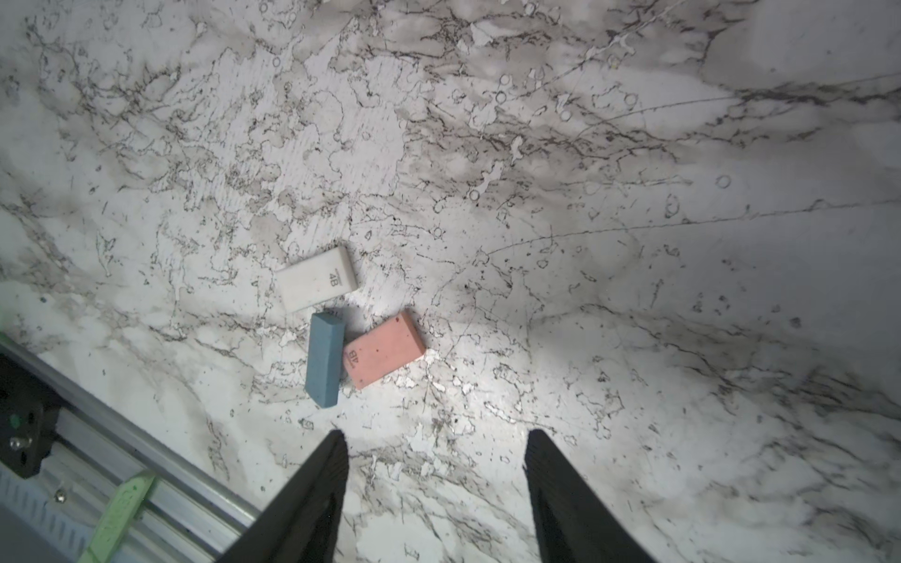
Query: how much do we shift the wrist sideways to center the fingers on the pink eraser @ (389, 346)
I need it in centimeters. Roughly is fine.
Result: 3 centimeters left
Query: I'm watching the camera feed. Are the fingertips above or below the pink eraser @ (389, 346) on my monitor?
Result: below
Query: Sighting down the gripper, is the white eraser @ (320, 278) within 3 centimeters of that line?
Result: no
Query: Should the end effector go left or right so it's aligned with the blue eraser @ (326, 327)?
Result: left
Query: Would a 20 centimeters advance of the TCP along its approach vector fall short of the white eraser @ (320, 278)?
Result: no
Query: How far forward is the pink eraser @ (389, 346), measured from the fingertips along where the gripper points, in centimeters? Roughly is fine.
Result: 8 centimeters
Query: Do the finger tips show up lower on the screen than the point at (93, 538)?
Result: no
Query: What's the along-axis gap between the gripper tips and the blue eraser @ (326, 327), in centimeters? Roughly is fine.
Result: 8 centimeters
